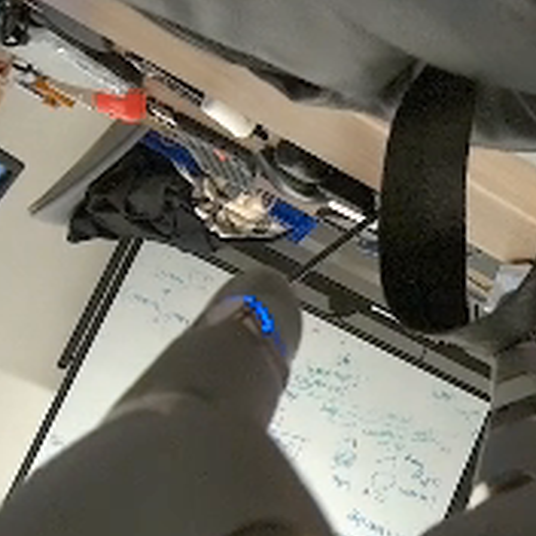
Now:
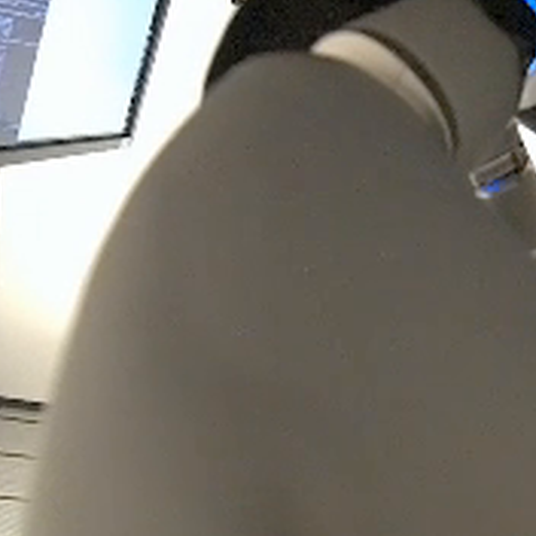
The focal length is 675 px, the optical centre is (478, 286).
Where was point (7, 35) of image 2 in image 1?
out of view
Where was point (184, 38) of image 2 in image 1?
[16, 255]
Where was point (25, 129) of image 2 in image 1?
out of view
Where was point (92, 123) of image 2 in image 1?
out of view
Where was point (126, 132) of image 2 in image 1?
out of view
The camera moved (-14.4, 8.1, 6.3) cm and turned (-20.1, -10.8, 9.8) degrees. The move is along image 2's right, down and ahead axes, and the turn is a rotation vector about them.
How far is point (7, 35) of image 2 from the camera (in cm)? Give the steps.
In image 1: out of view, so can't triangulate
Estimated depth: about 73.3 cm
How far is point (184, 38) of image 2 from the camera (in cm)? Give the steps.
In image 1: (16, 255)
Lens distortion: small, but non-square pixels can throw off triangulation
Estimated depth: about 199.7 cm
